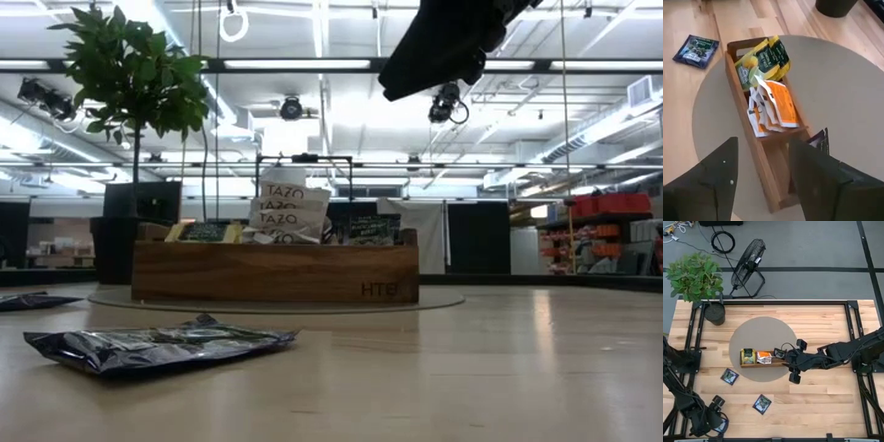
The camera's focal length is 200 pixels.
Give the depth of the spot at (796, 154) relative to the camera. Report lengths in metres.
0.095
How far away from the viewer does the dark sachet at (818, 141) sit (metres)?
0.227
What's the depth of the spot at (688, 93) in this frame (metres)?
0.319
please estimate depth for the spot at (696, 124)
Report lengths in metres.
0.294
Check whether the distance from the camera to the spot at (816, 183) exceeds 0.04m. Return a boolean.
True
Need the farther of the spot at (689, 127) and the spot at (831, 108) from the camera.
spot at (831, 108)
